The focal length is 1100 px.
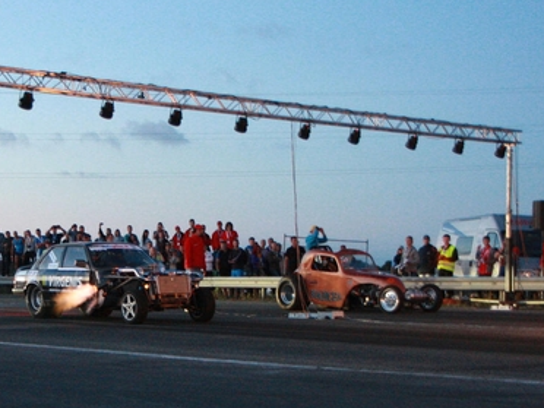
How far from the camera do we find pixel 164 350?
1405cm

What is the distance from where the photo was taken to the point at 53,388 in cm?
1025

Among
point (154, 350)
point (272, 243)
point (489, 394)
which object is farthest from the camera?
point (272, 243)

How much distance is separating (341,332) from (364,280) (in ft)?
21.3

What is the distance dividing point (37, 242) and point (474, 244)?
53.7ft

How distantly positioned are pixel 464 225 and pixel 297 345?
20.3m

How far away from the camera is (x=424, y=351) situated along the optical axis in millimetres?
13557

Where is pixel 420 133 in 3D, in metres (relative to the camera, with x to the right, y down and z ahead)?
(4.72, -2.23, 34.74)

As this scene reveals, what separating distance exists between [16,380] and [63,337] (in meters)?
5.74

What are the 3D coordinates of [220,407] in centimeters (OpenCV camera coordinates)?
(-41, 163, 888)

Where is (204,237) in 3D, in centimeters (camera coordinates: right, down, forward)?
(-197, 98, 3205)

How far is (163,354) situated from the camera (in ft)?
44.0

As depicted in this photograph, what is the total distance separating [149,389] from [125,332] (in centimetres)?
750

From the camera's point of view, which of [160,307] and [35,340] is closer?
[35,340]

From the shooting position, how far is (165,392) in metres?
9.78

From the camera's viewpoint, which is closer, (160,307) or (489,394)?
(489,394)

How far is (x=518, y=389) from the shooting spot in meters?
9.61

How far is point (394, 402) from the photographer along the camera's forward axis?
29.3 feet

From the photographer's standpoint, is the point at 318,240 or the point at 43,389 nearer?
the point at 43,389

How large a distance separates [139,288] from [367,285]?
228 inches

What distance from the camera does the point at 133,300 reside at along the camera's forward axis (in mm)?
19655

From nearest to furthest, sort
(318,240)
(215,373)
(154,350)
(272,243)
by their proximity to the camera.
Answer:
(215,373) < (154,350) < (318,240) < (272,243)

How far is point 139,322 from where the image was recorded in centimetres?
1958
